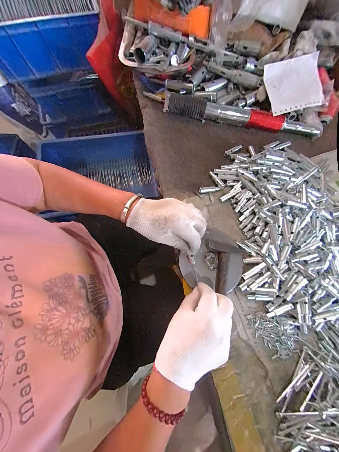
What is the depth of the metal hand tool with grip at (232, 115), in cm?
38.4
